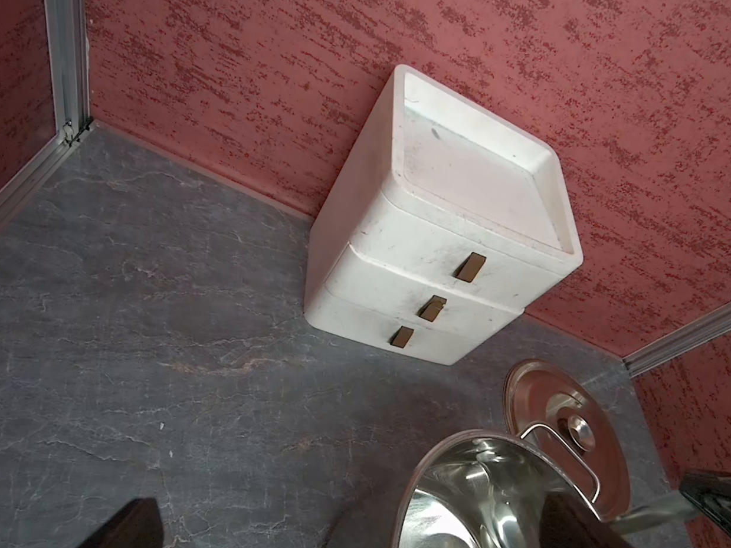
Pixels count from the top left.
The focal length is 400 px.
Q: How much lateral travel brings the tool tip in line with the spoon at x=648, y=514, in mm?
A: Right: 239 mm.
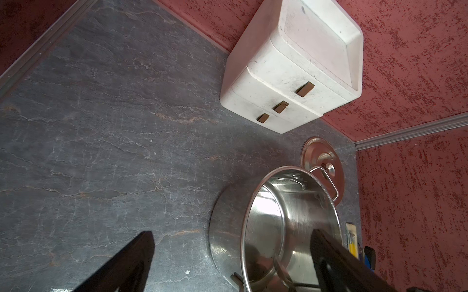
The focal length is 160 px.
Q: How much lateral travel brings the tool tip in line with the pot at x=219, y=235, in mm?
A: Left: 25 mm.
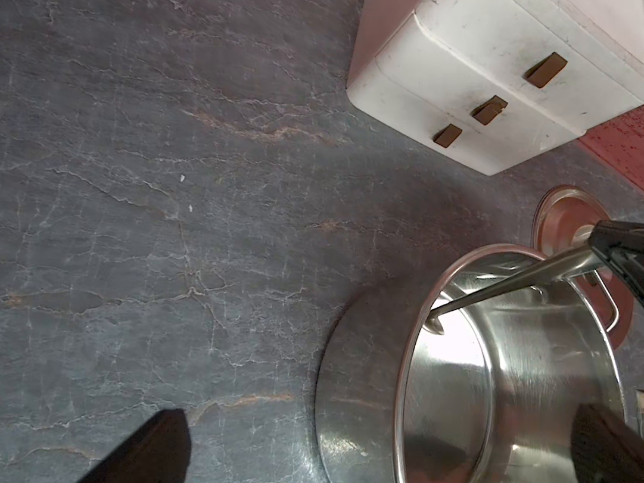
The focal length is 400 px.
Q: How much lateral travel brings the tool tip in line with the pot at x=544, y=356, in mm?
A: Right: 186 mm.
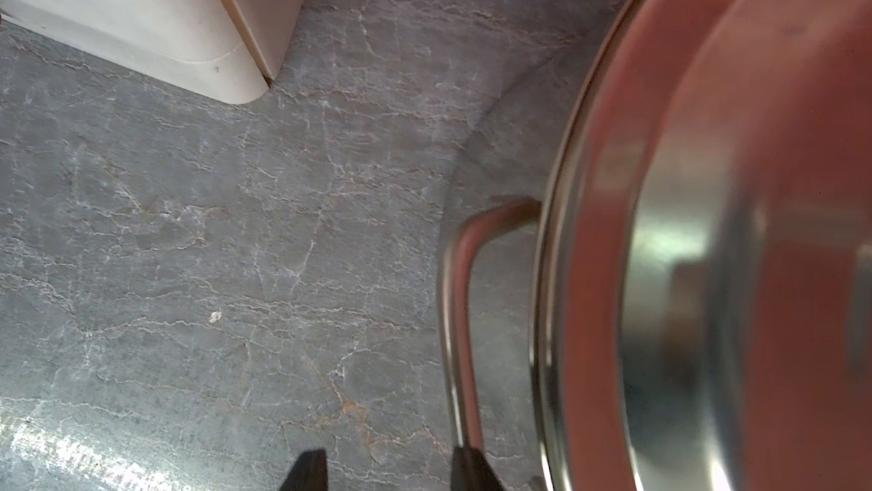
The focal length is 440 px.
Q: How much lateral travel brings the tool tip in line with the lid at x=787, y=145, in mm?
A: Right: 93 mm.
